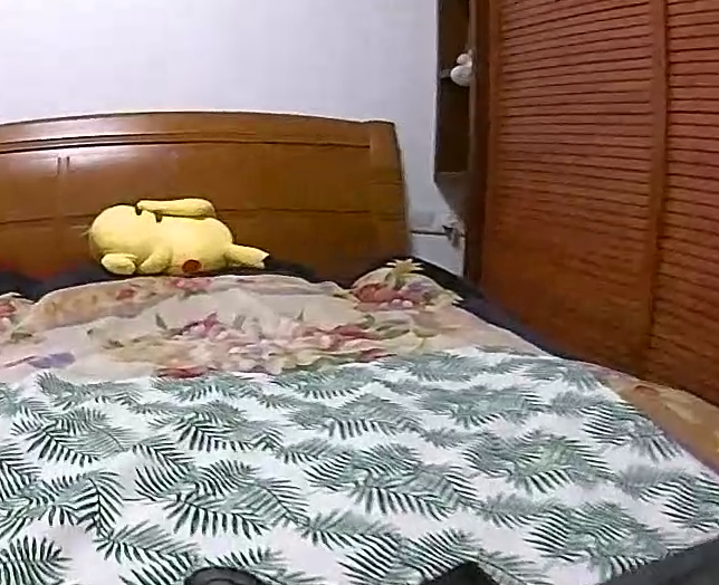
1. Is point 258,36 nearer to the camera than point 106,317, or the other way round?
point 106,317
2. I'd like to know the distance between point 106,317 and point 111,415. [feet] Digits only.
2.1
3. Distance of point 584,260 from the lens? [feet] Digits only.
5.0
4. What's the distance to point 362,78 from the camera position? [feet] Digits only.
7.3
5. depth from camera for point 335,84
[feet] Digits only.
7.2
6. Please report the distance between the lens and point 111,415. [feet] Digits only.
3.1
7. How far is point 500,217 from where the picture was taken? [feet] Digits only.
6.2
